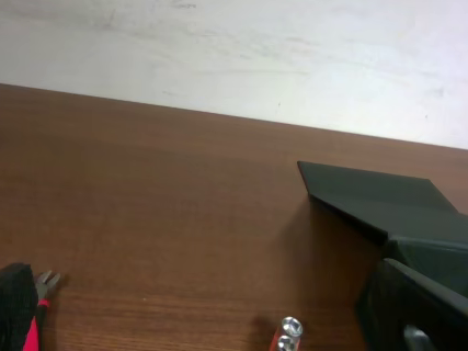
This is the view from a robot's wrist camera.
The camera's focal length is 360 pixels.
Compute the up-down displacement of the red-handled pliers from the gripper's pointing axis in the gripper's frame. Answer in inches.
down 5.4

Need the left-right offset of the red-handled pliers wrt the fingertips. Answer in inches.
left 4.8

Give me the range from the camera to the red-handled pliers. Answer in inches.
10.7

